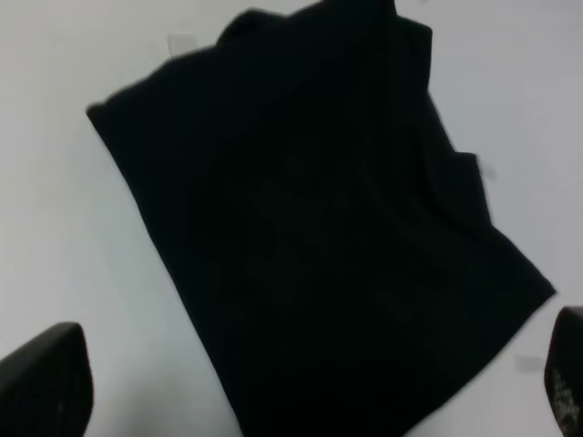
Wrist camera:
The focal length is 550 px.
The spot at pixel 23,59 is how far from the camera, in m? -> 0.241 meters
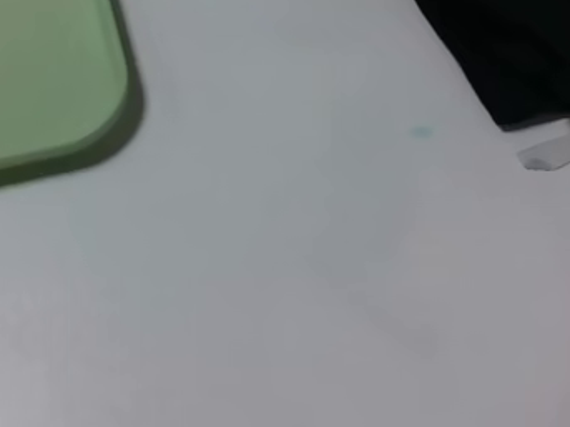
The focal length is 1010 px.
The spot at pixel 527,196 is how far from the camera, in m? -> 0.412 meters
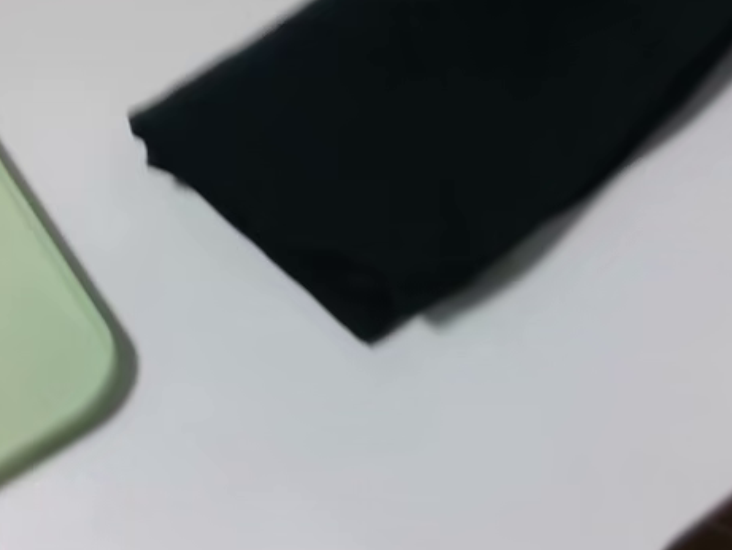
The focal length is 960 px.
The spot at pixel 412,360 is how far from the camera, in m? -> 0.434 meters
